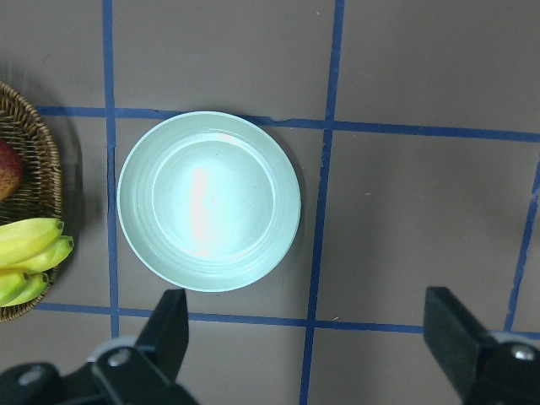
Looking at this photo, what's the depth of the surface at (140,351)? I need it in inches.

about 4.2 inches

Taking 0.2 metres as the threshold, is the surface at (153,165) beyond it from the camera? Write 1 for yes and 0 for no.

1

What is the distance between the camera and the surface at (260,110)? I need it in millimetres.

about 427 millimetres

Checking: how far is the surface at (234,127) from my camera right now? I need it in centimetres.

about 41.5 centimetres

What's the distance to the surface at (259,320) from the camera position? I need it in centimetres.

about 47.9 centimetres

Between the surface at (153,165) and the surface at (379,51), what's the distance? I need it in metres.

about 0.269 metres

